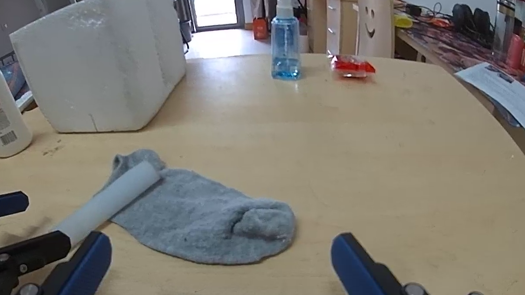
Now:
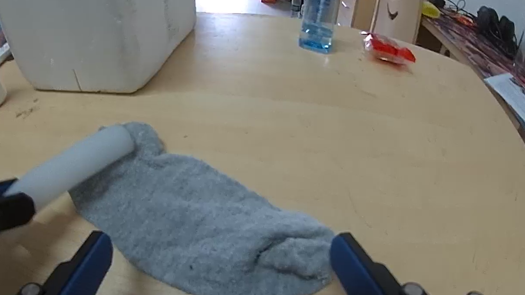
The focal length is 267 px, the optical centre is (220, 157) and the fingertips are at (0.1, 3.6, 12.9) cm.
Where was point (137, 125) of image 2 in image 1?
[143, 151]
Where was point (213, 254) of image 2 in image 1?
[200, 228]
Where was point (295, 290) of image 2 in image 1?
[263, 249]
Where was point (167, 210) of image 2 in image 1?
[168, 205]
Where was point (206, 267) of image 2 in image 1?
[196, 237]
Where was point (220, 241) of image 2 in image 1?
[205, 219]
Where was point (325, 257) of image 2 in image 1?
[281, 220]
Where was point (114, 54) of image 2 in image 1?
[121, 100]
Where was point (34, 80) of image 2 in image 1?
[56, 124]
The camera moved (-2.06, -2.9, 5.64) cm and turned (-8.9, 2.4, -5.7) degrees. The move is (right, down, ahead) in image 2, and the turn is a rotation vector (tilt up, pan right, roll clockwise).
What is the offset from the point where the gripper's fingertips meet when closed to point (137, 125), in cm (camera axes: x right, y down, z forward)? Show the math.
In image 1: (143, 151)
Lens distortion: small
Without the rotation = (143, 151) rotated by (8.9, -2.4, 5.7) degrees = (132, 100)
Parallax in y = 100 − 125 = -25 px
Pixels from centre = 100 − 157 = -57 px
Depth = (focal length × move down − pixels from centre × move ahead) ÷ parallax = (267 × (-2.9) − (-57) × 5.64) ÷ (-25) = (-774.3 − (-321.48)) ÷ (-25) = -452.82 ÷ (-25) = 18.1 cm
Right of the camera ≈ -5.9 cm
Down from the camera ≈ -2.3 cm
From the fingertips = (right, down, depth) − fingertips = (-5.9, -2.3, 18.1) − (0.1, 3.6, 12.9) = (-6.0, -5.9, 5.2) cm
Between the fingers? no
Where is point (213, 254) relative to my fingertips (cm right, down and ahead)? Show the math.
In image 1: (200, 228)
Lens distortion: small
Without the rotation = (200, 228) rotated by (8.9, -2.4, 5.7) degrees = (185, 182)
Parallax in y = 182 − 254 = -72 px
Pixels from centre = 182 − 157 = 25 px
Depth = (focal length × move down − pixels from centre × move ahead) ÷ parallax = (267 × (-2.9) − 25 × 5.64) ÷ (-72) = (-774.3 − 141) ÷ (-72) = -915.3 ÷ (-72) = 12.7 cm
Right of the camera ≈ -0.4 cm
Down from the camera ≈ 4.8 cm
From the fingertips = (right, down, depth) − fingertips = (-0.4, 4.8, 12.7) − (0.1, 3.6, 12.9) = (-0.5, 1.2, -0.2) cm
Between the fingers? maybe
